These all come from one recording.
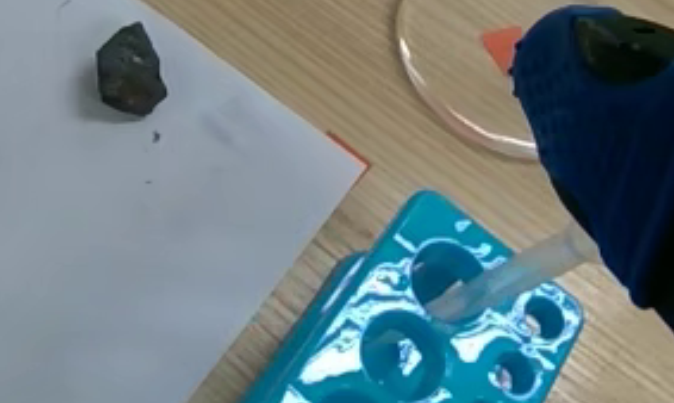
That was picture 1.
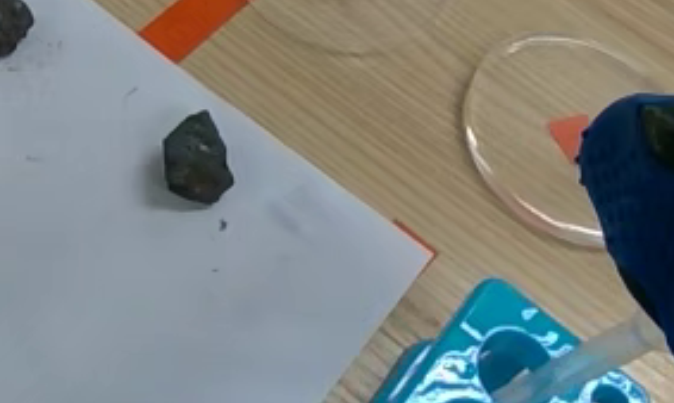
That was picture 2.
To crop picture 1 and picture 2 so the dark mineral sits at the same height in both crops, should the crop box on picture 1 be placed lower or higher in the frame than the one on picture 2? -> higher
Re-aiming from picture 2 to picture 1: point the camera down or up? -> down
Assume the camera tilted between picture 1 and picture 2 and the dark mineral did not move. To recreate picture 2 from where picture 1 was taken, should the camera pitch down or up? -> up
